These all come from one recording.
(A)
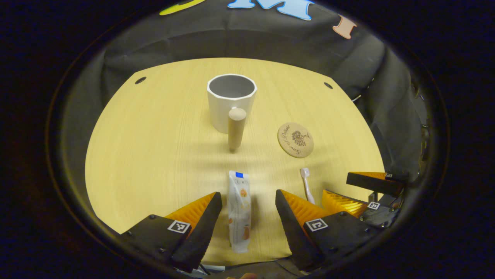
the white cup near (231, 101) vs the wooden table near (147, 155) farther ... The wooden table.
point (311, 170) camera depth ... 22.5 centimetres.
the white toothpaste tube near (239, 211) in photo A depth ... 15.5 centimetres.
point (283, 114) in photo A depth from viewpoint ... 28.2 centimetres.
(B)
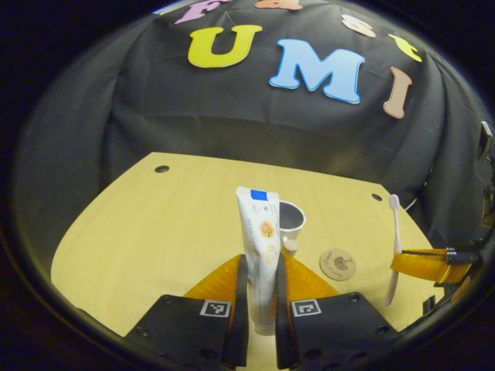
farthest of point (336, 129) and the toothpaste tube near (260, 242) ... Point (336, 129).
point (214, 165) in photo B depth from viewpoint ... 67.0 centimetres.
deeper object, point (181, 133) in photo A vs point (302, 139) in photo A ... Point (302, 139) in photo A.
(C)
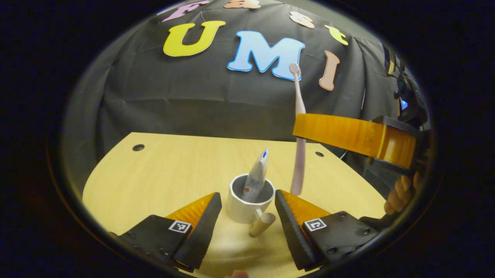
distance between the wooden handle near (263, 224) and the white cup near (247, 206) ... 4.6 centimetres.
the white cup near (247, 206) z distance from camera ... 18.5 centimetres.
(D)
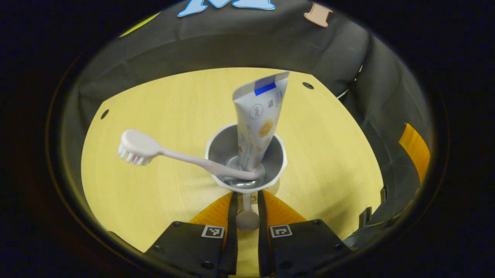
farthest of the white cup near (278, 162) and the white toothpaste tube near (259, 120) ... The white cup.
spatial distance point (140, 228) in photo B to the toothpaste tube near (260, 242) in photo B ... 34.9 centimetres.
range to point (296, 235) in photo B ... 28.2 centimetres.
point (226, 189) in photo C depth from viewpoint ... 31.1 centimetres.
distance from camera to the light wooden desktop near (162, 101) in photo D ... 30.0 centimetres.
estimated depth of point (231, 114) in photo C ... 58.0 centimetres.
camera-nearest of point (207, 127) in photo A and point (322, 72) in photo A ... Point (207, 127) in photo A.
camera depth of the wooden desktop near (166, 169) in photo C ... 31.9 centimetres.
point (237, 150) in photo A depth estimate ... 22.3 centimetres.
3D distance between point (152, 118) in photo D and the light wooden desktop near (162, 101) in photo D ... 7.9 centimetres.
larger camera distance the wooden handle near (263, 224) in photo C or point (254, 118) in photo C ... Point (254, 118) in photo C.
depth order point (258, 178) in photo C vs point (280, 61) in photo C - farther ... Point (280, 61) in photo C.
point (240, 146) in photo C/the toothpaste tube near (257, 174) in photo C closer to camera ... The toothpaste tube near (257, 174) in photo C.
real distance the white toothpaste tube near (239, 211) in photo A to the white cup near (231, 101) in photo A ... 17.5 centimetres.
